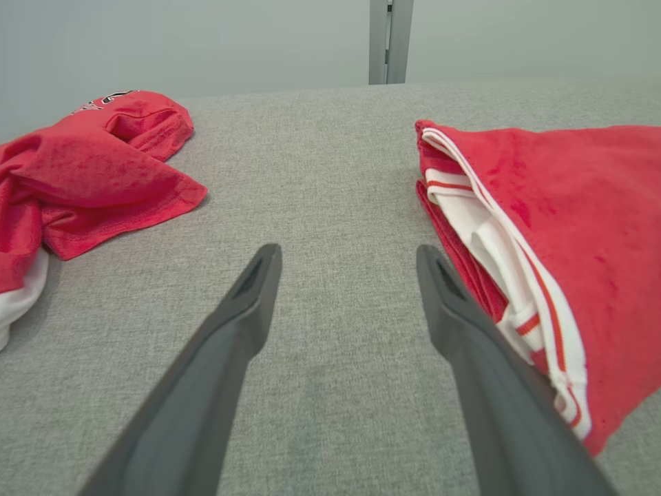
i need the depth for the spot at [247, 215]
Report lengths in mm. ~212 millimetres
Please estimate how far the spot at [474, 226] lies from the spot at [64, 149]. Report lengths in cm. ~21.8 centimetres
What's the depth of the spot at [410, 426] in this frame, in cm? ~13.4 centimetres
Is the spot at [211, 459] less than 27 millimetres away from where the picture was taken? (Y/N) N
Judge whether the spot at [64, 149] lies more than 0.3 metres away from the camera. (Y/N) N
